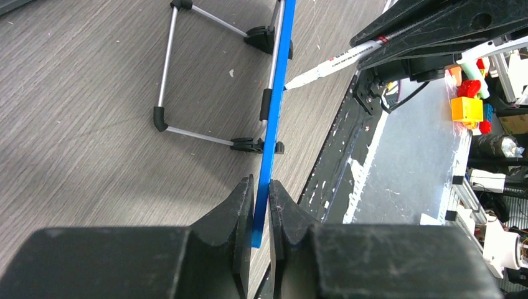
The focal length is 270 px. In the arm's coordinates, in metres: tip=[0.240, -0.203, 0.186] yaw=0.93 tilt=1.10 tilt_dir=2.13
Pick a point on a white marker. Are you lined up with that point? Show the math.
White marker: pixel (345, 59)
Spot straight below the gripper: (166, 181)
Gap right in the image ≈ 0.072 m
Gap up in the image ≈ 0.090 m
Image right, in the arm's axes = (cos(yaw), sin(yaw)) = (cos(0.93), sin(0.93)) = (0.598, 0.802)
Image up, in the arm's axes = (-sin(yaw), cos(yaw)) = (-0.802, 0.598)
Move = gap right * image right + gap up * image up = 0.072 * (0.598, 0.802) + 0.090 * (-0.802, 0.598) = (-0.029, 0.112) m
New position = tip + move = (0.240, -0.203) + (-0.029, 0.112) = (0.211, -0.091) m
Distance to move = sqrt((-0.029)^2 + 0.112^2) = 0.116 m
Lined up (within 0.02 m)? 0.116 >= 0.02, so no
